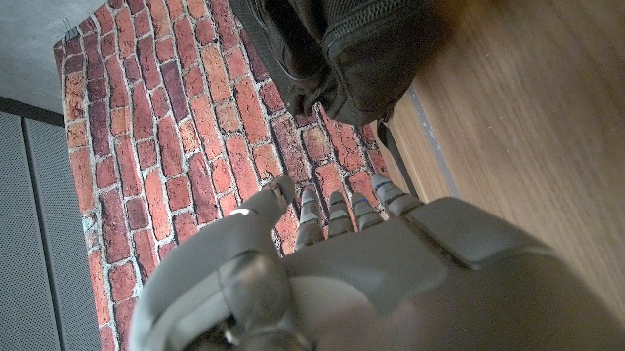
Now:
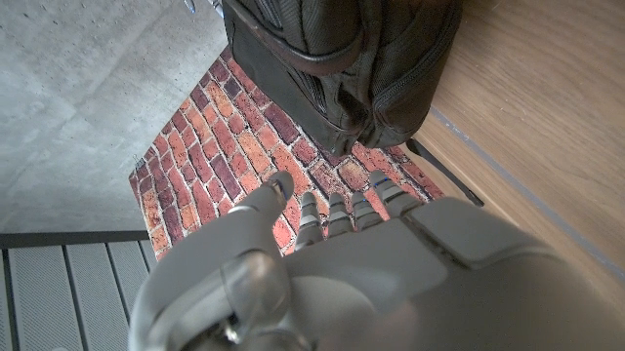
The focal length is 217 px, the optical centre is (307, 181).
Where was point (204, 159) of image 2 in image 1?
[154, 60]
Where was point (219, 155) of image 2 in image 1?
[173, 62]
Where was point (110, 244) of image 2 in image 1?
[30, 121]
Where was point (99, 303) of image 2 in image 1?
[0, 183]
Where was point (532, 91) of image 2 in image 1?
[538, 116]
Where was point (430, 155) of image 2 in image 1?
[396, 151]
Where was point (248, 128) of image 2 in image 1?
[217, 42]
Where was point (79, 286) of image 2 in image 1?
out of view
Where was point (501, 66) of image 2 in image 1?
[517, 65]
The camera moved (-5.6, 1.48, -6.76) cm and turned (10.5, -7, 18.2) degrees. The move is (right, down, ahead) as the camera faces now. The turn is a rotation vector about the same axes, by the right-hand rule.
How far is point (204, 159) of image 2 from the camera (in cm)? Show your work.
Same point in image 1: (154, 60)
Lens distortion: small, but non-square pixels can throw off triangulation
Estimated depth ≈ 86.4 cm
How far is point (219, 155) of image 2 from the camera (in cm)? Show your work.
Same point in image 1: (173, 62)
Lens distortion: small, but non-square pixels can throw off triangulation
Estimated depth ≈ 83.7 cm
